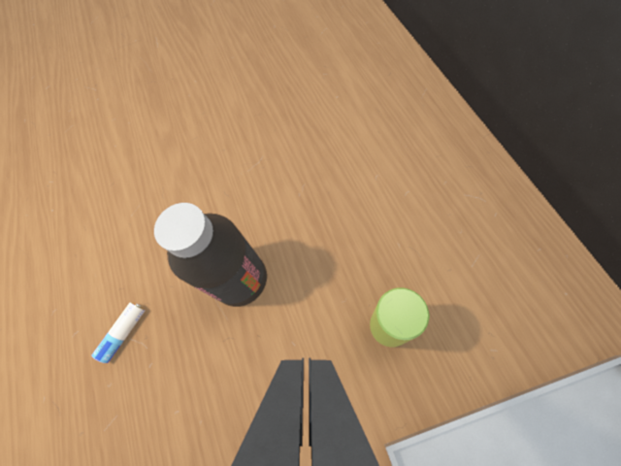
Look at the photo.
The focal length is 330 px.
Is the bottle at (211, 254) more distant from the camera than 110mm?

yep

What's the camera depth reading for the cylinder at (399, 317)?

211mm

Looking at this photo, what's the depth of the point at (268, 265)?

303mm

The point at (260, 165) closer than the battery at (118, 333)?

nope

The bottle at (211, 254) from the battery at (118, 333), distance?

142mm

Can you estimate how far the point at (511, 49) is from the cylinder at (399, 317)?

714mm

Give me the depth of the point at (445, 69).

889mm

